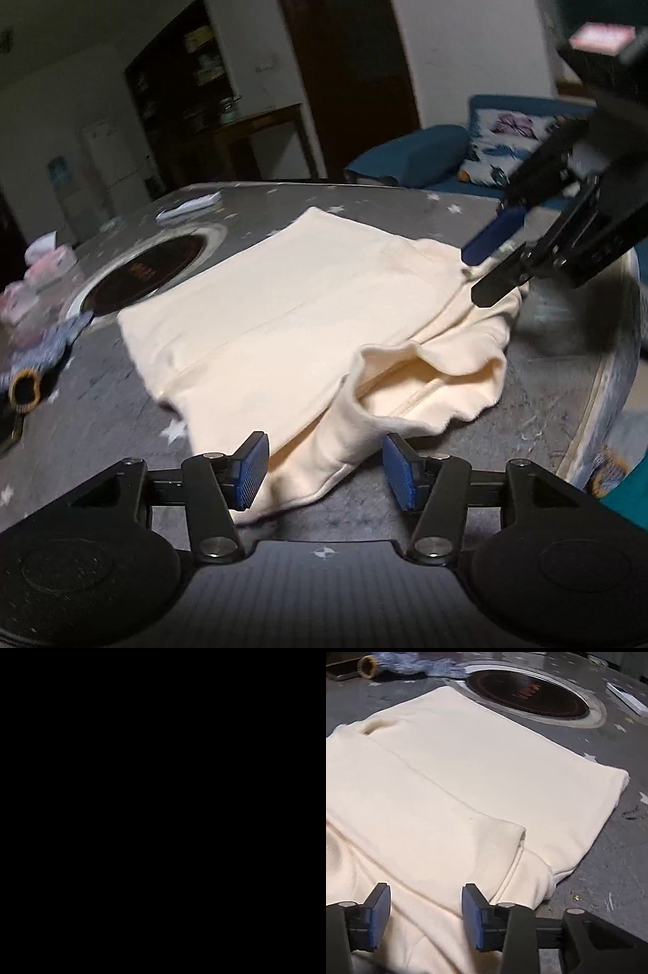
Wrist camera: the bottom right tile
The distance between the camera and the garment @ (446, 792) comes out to 0.258 m.
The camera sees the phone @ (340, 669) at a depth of 0.483 m.
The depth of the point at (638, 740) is 0.505 m.
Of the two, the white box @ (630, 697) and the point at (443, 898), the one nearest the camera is the point at (443, 898).
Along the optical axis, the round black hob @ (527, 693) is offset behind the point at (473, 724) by 0.175 m.
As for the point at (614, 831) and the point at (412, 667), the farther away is the point at (412, 667).
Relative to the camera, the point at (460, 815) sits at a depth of 0.238 m.
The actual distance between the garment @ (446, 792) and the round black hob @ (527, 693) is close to 0.381 m.
